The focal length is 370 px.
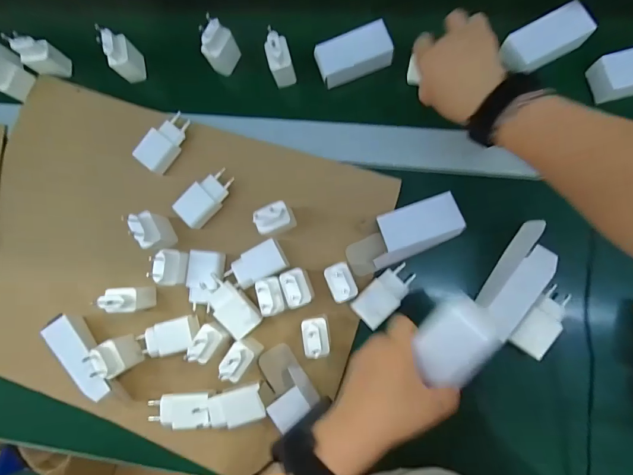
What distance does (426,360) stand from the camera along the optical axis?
315mm

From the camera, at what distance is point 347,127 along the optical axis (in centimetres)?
49.5

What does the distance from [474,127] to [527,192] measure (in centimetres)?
13.7

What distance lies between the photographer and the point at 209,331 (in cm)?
40.5

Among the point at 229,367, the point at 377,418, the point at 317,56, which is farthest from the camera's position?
the point at 317,56

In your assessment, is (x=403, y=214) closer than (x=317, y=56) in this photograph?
Yes

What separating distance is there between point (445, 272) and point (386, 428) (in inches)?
8.97

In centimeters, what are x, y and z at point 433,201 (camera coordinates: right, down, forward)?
(13.1, -4.0, 41.1)

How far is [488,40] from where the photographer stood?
13.46 inches

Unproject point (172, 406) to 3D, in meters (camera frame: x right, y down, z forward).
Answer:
(-0.170, 0.199, 0.432)

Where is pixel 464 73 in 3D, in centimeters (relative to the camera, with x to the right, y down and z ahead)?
(14.5, -16.1, 35.9)

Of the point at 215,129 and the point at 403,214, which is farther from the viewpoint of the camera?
the point at 215,129

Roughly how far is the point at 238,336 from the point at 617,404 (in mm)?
433

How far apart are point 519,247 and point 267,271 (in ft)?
0.94

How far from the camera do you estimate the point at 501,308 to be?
386 mm

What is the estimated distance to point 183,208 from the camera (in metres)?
0.44

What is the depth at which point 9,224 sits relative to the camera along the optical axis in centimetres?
49.6

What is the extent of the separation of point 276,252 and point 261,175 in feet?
0.36

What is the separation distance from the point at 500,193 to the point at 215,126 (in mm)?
360

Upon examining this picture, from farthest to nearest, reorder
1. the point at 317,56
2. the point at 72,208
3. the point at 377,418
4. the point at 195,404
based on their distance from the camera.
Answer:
the point at 72,208 → the point at 317,56 → the point at 195,404 → the point at 377,418

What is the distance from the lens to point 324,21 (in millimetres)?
1269

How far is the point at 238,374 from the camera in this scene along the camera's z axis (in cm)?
40.2
